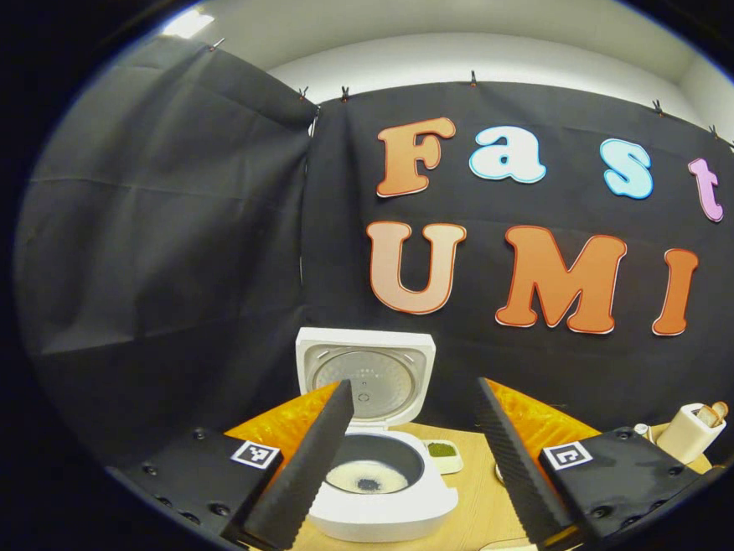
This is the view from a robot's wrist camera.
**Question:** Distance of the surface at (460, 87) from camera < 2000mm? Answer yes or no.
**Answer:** Yes

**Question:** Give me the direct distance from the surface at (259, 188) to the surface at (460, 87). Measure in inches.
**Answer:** Approx. 32.2in

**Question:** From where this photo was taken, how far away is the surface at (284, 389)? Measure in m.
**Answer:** Approx. 0.920m

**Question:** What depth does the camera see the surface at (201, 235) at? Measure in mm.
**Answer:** Approx. 622mm

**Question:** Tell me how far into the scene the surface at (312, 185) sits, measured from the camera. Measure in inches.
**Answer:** Approx. 38.7in

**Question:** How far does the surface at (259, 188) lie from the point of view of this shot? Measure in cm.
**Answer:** Approx. 79.9cm

